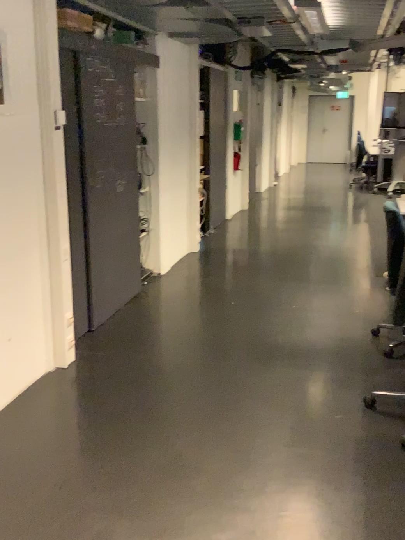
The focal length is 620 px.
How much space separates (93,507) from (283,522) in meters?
0.74

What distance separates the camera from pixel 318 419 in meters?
3.15

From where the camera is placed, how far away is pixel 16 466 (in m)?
2.77

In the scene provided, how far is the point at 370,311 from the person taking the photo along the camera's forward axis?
480cm

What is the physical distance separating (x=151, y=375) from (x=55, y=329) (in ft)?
2.09

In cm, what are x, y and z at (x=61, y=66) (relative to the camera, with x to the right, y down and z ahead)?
(-80, -116, 353)

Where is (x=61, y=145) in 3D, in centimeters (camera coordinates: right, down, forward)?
(-80, -71, 353)

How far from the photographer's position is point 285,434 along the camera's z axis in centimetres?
302

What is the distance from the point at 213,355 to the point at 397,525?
1.83m

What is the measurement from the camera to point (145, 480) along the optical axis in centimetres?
265

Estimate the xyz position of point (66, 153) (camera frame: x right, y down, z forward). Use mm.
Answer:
(-790, -678, 3644)

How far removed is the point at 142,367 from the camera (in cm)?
383

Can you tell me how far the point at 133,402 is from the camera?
3.37 m

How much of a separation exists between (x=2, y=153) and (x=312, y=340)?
232cm

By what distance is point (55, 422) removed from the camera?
3144 millimetres

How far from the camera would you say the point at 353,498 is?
8.20ft
